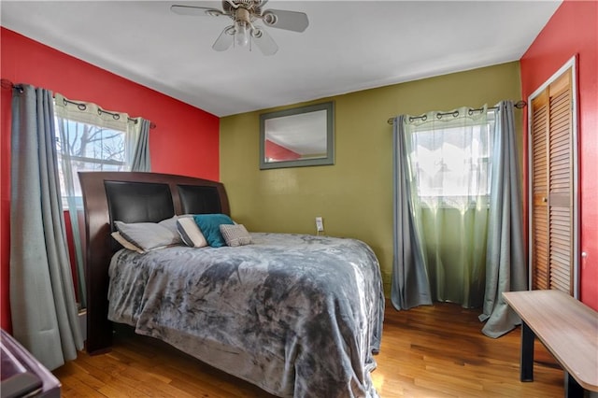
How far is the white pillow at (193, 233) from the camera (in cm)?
217.2
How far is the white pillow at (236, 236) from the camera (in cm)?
223.9
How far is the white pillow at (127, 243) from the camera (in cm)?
204.1
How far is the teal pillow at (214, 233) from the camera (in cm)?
226.4
